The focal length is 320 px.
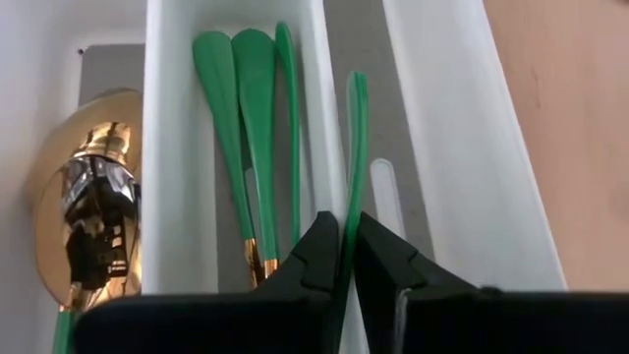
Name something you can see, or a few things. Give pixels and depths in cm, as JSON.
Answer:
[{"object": "slim green handle", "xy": [350, 224], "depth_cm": 9.6}, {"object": "gold spoon bowl", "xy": [88, 206], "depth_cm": 11.6}]

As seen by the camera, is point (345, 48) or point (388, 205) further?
point (345, 48)

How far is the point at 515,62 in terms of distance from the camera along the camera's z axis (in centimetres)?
19.0

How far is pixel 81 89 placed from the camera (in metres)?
0.147

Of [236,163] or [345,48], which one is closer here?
[236,163]

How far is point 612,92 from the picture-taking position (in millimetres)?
193

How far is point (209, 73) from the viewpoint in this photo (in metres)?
0.150

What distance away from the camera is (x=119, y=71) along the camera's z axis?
0.151 meters

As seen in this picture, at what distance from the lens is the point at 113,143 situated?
12.2 cm

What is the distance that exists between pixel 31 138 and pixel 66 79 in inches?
1.29

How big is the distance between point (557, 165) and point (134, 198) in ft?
0.683

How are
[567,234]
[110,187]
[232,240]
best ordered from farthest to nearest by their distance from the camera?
[567,234] → [232,240] → [110,187]

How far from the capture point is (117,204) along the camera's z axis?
117 mm

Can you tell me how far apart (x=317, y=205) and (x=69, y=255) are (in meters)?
0.092

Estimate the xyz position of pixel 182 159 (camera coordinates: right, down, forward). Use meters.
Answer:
(-0.053, -0.007, 0.131)

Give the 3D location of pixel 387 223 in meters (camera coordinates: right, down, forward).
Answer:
(0.034, 0.021, 0.148)

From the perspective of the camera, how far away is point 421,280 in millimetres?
63

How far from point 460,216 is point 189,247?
0.113m
